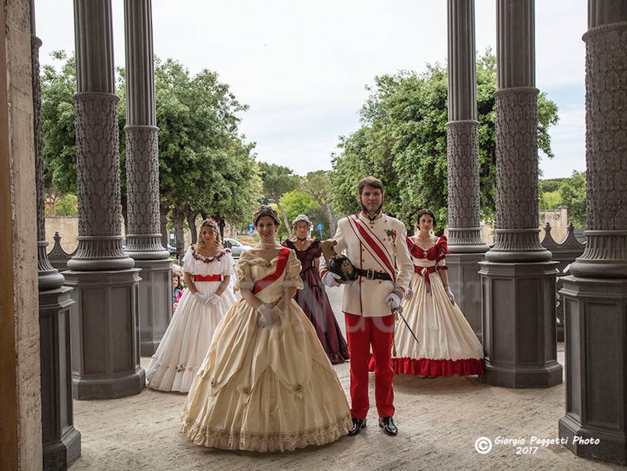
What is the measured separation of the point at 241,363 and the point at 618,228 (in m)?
2.82

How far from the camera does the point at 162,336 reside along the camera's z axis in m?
7.71

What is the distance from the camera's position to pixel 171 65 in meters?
22.5

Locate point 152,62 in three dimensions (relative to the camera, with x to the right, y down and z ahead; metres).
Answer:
(-2.22, -2.39, 7.74)

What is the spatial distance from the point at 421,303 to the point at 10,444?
15.1ft

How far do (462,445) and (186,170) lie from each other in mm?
17464

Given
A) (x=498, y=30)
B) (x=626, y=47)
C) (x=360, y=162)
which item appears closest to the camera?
(x=626, y=47)

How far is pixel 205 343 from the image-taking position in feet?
19.8

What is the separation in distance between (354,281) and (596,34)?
250 centimetres

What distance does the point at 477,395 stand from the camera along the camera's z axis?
5.53m

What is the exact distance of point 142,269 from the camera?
294 inches

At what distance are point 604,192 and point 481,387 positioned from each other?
8.90ft

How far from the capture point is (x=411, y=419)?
4839 mm

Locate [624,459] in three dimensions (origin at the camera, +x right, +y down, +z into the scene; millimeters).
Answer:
(2095, 1505, 3780)

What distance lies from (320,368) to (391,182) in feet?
61.6

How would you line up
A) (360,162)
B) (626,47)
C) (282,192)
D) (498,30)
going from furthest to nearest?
1. (282,192)
2. (360,162)
3. (498,30)
4. (626,47)

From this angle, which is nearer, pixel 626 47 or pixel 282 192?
pixel 626 47

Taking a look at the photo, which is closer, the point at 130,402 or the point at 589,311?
the point at 589,311

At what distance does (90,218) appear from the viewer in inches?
220

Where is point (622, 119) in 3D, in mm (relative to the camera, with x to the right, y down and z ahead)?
(2110, -793, 3832)

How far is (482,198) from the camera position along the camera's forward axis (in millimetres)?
18036

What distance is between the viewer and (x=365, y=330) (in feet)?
14.8
